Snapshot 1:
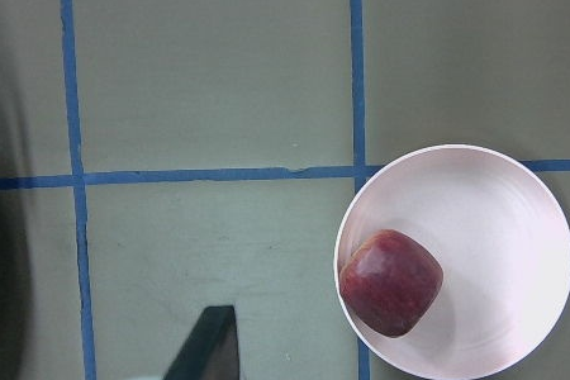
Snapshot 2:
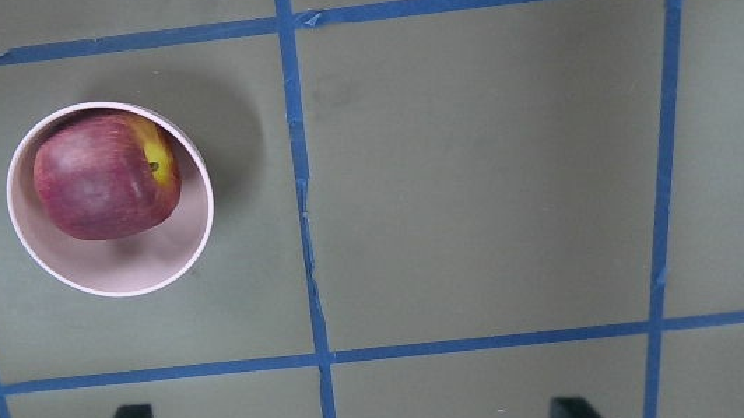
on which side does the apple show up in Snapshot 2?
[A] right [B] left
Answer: B
